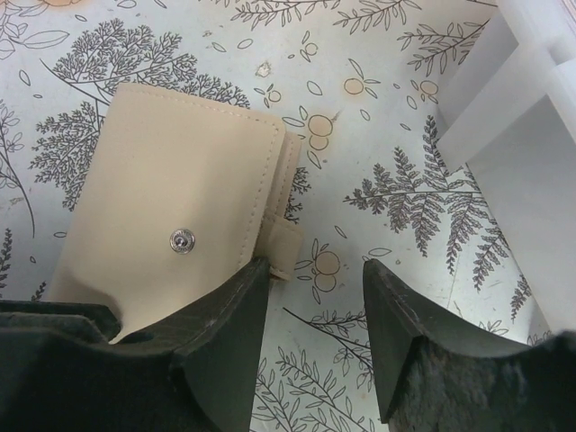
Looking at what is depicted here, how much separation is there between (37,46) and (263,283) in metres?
0.154

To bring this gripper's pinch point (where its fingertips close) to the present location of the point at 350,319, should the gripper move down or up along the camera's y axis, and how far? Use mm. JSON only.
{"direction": "down", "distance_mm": 21}

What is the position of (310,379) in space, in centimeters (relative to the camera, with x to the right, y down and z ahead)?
(0.9, 6.4, 15.1)

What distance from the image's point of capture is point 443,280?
0.506ft

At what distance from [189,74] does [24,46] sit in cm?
7.7

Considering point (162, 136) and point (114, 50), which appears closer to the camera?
point (162, 136)

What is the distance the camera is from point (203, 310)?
93 mm

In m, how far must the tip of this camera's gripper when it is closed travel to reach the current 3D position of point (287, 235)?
0.017

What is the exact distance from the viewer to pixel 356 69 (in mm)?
174

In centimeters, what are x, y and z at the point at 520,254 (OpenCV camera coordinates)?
(9.1, 1.5, 14.5)

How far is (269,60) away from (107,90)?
7.3 centimetres

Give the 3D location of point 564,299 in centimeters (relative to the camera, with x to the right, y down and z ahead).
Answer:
(9.6, 2.9, 12.7)

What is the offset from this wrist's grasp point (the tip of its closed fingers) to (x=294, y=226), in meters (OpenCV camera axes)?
(-0.008, -0.016, 0.008)

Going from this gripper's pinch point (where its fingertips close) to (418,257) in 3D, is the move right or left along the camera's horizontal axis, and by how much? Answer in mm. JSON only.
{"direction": "right", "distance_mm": 44}

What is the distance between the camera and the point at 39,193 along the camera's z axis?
0.564 ft

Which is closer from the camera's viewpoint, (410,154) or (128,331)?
(128,331)

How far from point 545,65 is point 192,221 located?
116 millimetres

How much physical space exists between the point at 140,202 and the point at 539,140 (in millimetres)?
132

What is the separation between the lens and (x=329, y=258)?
15.9 cm

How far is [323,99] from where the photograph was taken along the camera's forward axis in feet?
0.565

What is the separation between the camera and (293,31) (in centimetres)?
17.9

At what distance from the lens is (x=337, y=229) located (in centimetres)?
16.1

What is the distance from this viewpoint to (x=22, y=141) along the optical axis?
17.7 cm

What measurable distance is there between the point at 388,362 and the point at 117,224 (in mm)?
105

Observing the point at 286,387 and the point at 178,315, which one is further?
the point at 286,387

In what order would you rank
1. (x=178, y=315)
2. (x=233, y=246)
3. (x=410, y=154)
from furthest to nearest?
1. (x=410, y=154)
2. (x=233, y=246)
3. (x=178, y=315)

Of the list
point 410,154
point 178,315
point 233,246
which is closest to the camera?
point 178,315
